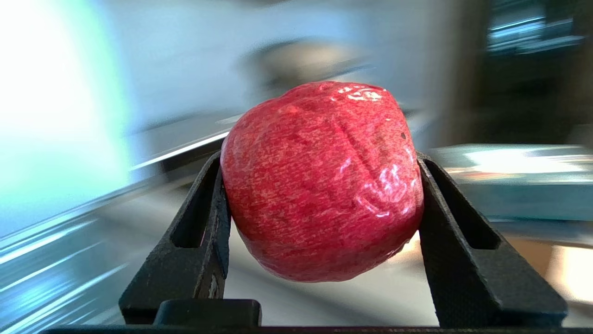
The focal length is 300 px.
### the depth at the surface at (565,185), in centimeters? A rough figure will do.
54 cm

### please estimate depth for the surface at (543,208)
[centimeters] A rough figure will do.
56 cm

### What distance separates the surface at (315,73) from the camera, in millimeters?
1397 mm

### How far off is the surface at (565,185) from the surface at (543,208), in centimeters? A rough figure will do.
6 cm

